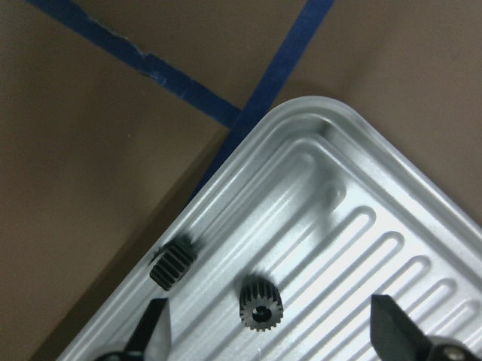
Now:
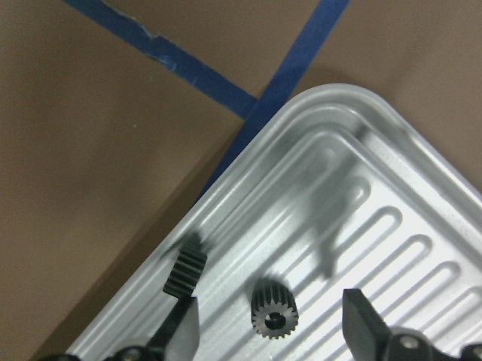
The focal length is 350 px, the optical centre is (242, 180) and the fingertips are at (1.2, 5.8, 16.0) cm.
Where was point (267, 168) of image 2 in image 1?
[252, 173]
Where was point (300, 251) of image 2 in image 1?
[283, 249]
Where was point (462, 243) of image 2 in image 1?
[432, 239]
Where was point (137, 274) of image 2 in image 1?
[132, 273]
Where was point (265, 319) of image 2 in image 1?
[252, 312]
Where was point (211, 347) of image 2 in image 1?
[203, 341]
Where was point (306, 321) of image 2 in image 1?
[292, 314]
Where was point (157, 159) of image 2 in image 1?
[150, 165]
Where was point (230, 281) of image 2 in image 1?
[219, 278]
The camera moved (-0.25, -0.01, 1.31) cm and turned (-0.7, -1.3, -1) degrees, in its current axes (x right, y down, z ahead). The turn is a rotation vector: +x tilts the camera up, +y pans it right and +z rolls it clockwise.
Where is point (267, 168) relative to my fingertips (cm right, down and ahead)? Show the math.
Same point in image 1: (252, 173)
Lens distortion: small
Without the rotation = (252, 173) rotated by (0.7, 1.3, 1) degrees = (260, 169)
Shift in x = 260 - 267 = -7 px, too small to triangulate
Depth by eye: about 15.1 cm
Right of the camera = (x - centre x) * depth / focal length = (267 - 242) * 15.1 / 350 = 1.1 cm
Down from the camera = (y - centre y) * depth / focal length = (168 - 180) * 15.1 / 350 = -0.5 cm
Offset = (right, down, depth) - fingertips = (1.1, -0.5, 15.1) - (1.2, 5.8, 16.0) = (-0.1, -6.3, -0.9) cm
Between the fingers? no
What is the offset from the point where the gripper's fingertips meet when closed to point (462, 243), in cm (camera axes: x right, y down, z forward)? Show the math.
Same point in image 1: (432, 239)
Lens distortion: small
Without the rotation = (432, 239) rotated by (0.7, 1.3, 1) degrees = (441, 239)
Shift in x = 441 - 462 = -21 px
Pixels from centre = 441 - 242 = 199 px
Depth = (focal length * move right - pixels from centre * move ahead) / shift = (350 * (-0.25) - 199 * 1.31) / (-21) = (-87.5 - 260.69) / (-21) = -348.19 / (-21) = 16.6 cm
Right of the camera = (x - centre x) * depth / focal length = (462 - 242) * 16.6 / 350 = 10.4 cm
Down from the camera = (y - centre y) * depth / focal length = (243 - 180) * 16.6 / 350 = 3.0 cm
Offset = (right, down, depth) - fingertips = (10.4, 3.0, 16.6) - (1.2, 5.8, 16.0) = (9.2, -2.8, 0.6) cm
Between the fingers? no
